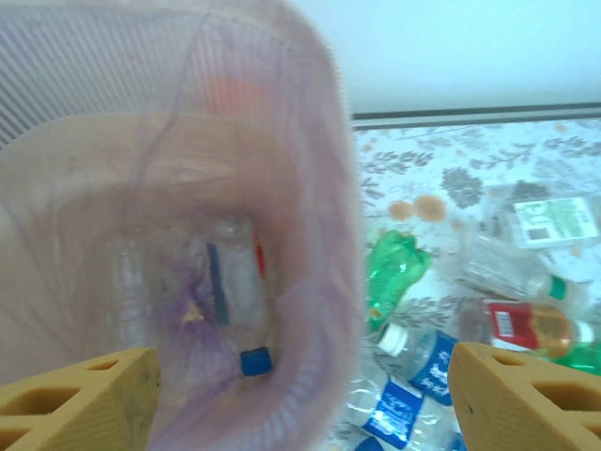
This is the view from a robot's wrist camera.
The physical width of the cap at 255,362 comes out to 0.03 m.
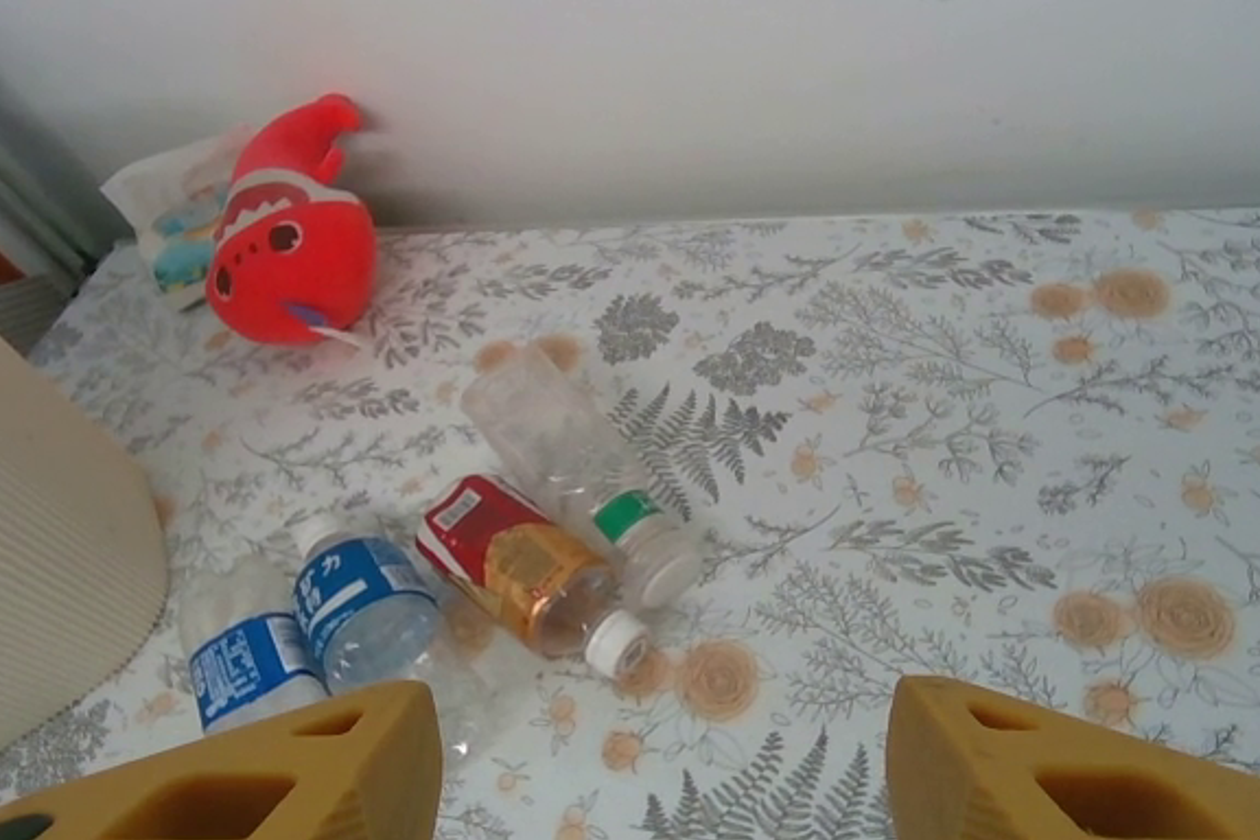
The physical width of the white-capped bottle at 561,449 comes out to 0.06 m.
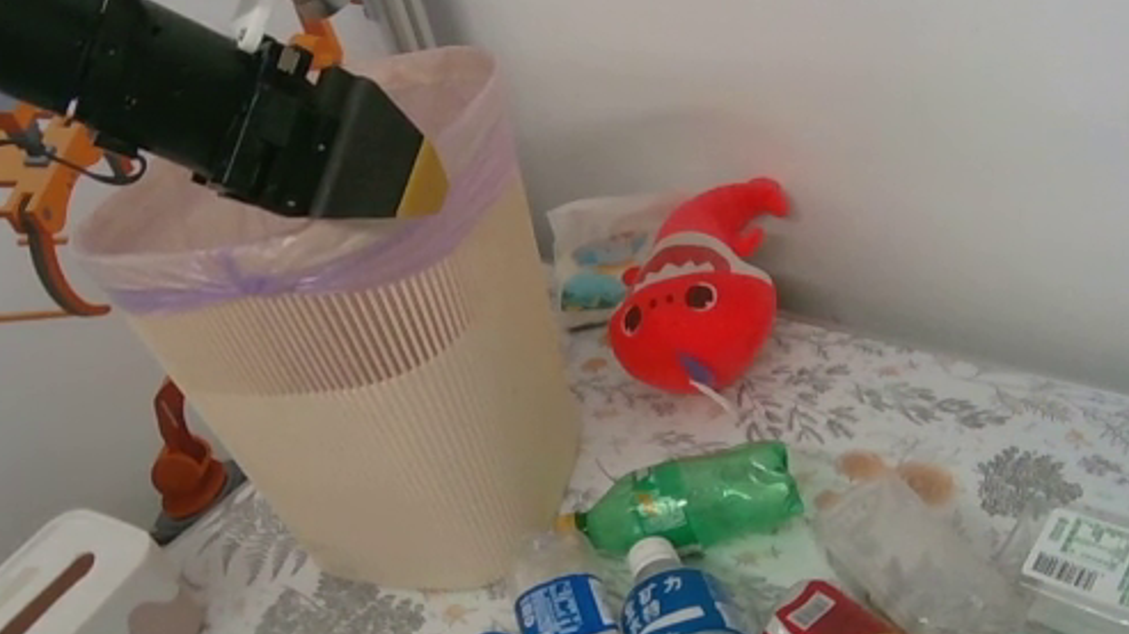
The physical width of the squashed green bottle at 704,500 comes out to 0.06 m.
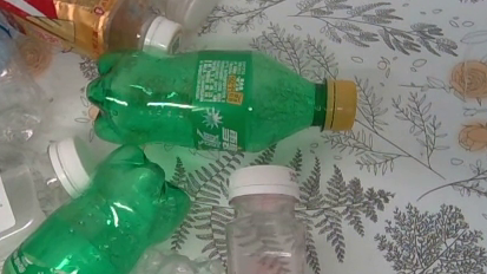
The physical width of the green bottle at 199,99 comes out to 0.06 m.
